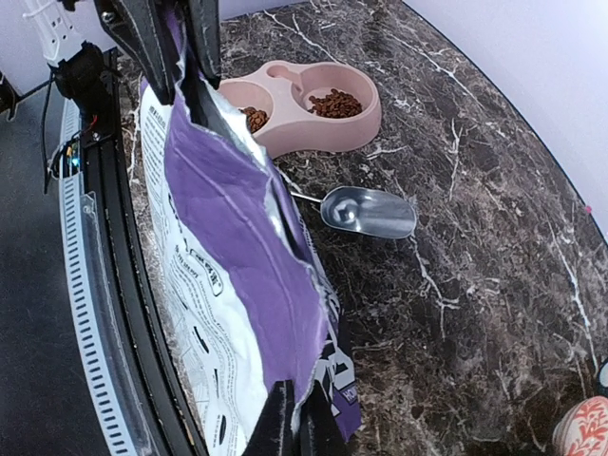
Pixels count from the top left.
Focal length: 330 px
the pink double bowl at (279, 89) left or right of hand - left
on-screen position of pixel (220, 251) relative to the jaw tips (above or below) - above
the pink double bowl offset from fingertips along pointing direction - 430 mm
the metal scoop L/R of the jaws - right
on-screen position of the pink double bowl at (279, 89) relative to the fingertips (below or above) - above
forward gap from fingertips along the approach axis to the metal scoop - 280 mm
